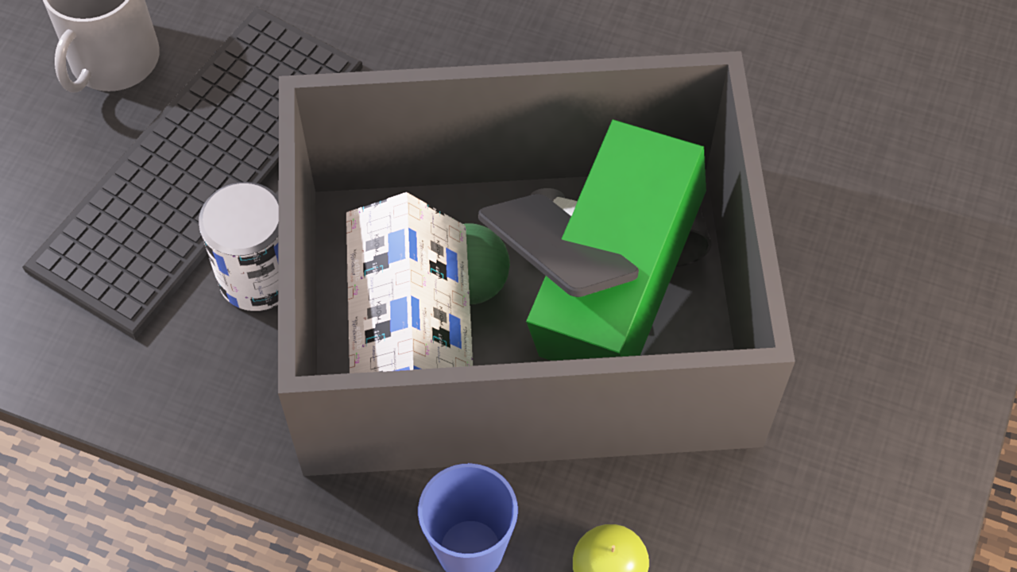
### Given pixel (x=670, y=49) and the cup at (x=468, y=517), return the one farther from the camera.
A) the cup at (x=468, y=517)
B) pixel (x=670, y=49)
B)

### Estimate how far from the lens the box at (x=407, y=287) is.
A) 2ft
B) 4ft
B)

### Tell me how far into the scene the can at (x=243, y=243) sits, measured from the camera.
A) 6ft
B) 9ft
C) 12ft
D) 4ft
D)

